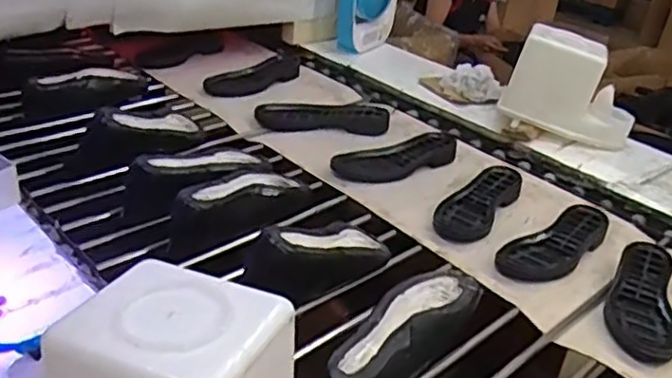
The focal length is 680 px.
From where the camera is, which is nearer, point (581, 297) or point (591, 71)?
point (581, 297)

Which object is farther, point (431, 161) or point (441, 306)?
point (431, 161)

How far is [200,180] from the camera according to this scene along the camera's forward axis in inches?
38.78

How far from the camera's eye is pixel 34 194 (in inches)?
40.77

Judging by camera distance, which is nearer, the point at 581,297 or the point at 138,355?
the point at 138,355

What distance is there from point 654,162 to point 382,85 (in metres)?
0.60

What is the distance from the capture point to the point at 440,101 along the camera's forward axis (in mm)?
1464

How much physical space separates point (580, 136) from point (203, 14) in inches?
34.03

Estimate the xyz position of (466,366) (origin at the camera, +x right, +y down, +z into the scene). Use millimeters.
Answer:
(153, 208, 791)

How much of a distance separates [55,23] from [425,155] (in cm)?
76.3

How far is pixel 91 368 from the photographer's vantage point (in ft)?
1.54

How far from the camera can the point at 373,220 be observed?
3.464ft

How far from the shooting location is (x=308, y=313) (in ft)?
2.82

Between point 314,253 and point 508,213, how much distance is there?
17.09 inches

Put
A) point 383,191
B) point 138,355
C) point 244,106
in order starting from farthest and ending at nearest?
point 244,106, point 383,191, point 138,355

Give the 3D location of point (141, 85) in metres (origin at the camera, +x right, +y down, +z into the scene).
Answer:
(-0.395, -0.211, 1.373)

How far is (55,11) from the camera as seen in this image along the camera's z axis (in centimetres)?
129.3

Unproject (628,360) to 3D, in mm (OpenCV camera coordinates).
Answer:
(359, 210, 828)

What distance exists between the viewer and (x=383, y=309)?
2.545 ft

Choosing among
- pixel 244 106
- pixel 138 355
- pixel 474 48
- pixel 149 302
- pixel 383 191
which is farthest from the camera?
pixel 474 48

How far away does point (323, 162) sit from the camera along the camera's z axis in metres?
1.21

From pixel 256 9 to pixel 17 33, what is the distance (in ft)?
1.82

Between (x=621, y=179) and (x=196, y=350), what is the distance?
3.114 feet
